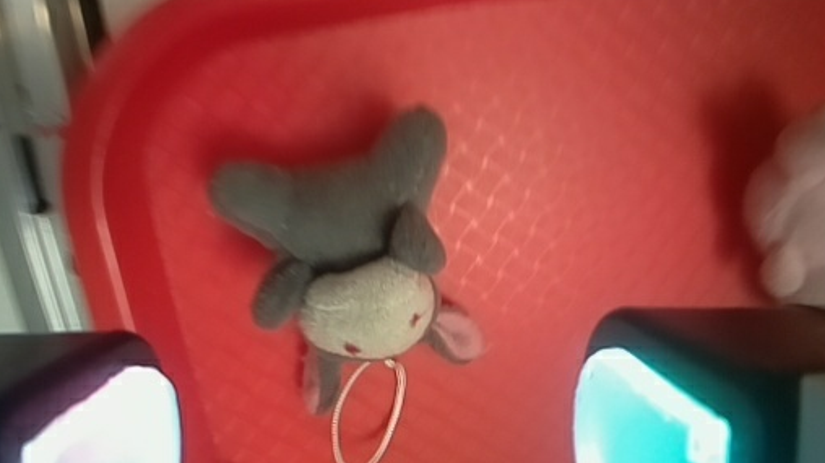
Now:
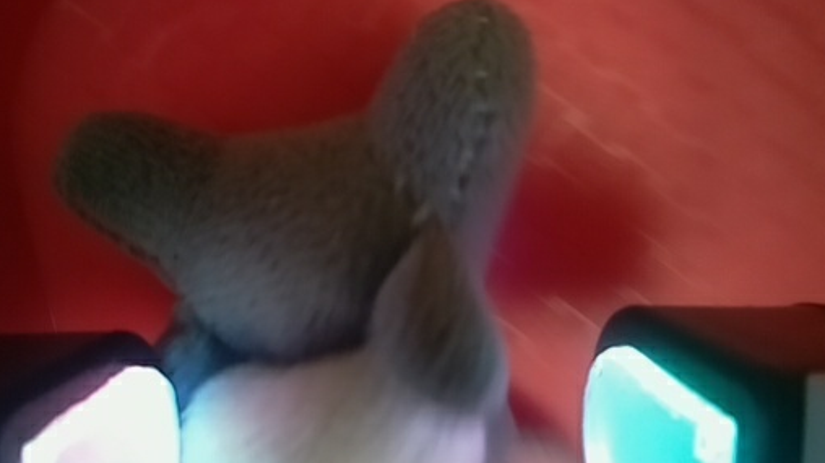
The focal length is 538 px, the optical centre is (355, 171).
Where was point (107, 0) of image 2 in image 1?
[193, 92]
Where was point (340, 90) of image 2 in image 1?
[329, 140]
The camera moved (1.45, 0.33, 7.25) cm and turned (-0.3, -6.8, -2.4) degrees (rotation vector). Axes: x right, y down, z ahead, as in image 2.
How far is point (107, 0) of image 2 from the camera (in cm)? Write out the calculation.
Same point in image 1: (193, 92)
Lens distortion: small
Corrected for the turn = (193, 92) rotated by (0.3, 6.8, 2.4) degrees = (264, 86)
Parallax in x = 264 - 107 = 157 px
Pixels from centre = 264 - 355 = -91 px
Depth = (focal length * move right - pixels from centre * move ahead) / parallax = (538 * 1.45 - (-91) * 7.25) / 157 = (780.1 - (-659.75)) / 157 = 1439.85 / 157 = 9.2 cm
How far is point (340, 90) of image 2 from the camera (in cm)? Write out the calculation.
Same point in image 1: (329, 140)
Lens distortion: small
Corrected for the turn = (329, 140) rotated by (0.3, 6.8, 2.4) degrees = (394, 137)
Parallax in x = 394 - 340 = 54 px
Pixels from centre = 394 - 355 = 39 px
Depth = (focal length * move right - pixels from centre * move ahead) / parallax = (538 * 1.45 - 39 * 7.25) / 54 = (780.1 - 282.75) / 54 = 497.35 / 54 = 9.2 cm
